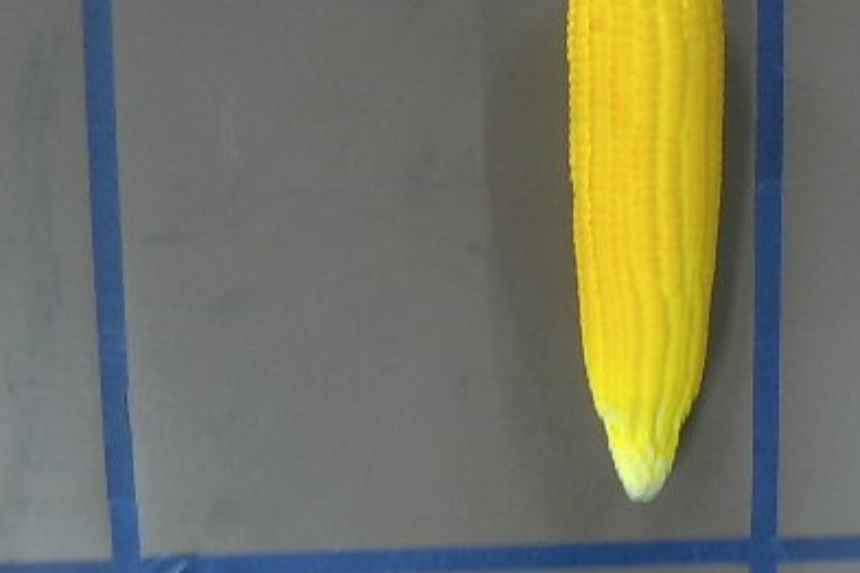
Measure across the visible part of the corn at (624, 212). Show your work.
Actual size: about 4.7 cm
Opposite edges: (574, 212), (718, 212)
Size in the image = 718 - 574 = 144 px
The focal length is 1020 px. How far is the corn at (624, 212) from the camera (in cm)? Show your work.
Depth = focal length * actual size / size in the image = 1020 * 4.7 / 144 = 33.3 cm
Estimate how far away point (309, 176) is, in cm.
35.8
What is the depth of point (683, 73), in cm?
31.7
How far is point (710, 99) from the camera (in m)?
0.324
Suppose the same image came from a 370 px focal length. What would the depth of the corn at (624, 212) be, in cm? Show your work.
Depth = focal length * actual size / size in the image = 370 * 4.7 / 144 = 12.1 cm
